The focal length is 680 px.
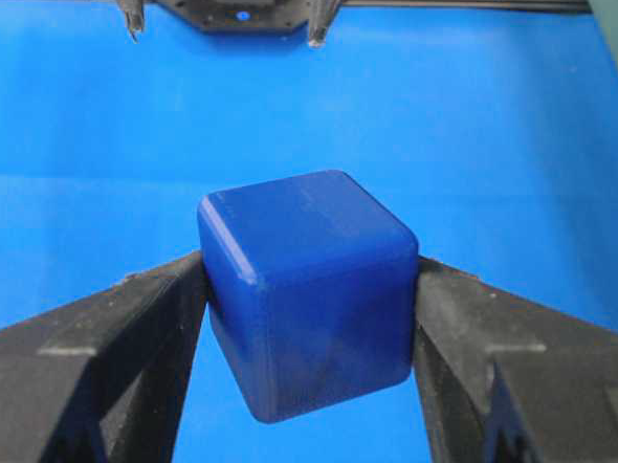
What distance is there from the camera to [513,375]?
0.266 feet

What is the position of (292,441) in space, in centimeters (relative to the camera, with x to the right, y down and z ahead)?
(-1.0, 13.3, 42.9)

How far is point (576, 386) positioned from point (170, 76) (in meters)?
0.59

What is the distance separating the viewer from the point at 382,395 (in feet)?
1.49

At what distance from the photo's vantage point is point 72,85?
0.61 meters

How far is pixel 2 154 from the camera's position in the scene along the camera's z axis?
1.816 ft

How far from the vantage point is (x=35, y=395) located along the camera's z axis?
79 mm

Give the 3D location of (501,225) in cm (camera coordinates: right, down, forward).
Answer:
(15.4, -0.5, 54.6)

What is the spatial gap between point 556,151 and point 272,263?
534 mm

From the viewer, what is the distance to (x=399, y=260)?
125mm

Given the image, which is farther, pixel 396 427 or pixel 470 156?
pixel 470 156

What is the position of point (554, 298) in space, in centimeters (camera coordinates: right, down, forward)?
(18.3, 5.0, 50.9)

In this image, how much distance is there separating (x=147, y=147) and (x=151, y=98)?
0.06 meters

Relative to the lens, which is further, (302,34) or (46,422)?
(302,34)

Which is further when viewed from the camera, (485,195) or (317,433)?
(485,195)

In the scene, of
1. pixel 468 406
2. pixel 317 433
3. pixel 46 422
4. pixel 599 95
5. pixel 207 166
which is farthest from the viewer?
pixel 599 95

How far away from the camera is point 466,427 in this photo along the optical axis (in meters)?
0.12

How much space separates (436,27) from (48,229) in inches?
16.44

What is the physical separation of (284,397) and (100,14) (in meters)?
0.62

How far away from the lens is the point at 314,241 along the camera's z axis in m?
0.12

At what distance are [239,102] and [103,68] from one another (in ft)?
0.43

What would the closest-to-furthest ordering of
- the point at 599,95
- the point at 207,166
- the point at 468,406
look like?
the point at 468,406, the point at 207,166, the point at 599,95

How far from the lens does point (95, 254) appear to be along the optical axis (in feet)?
1.65
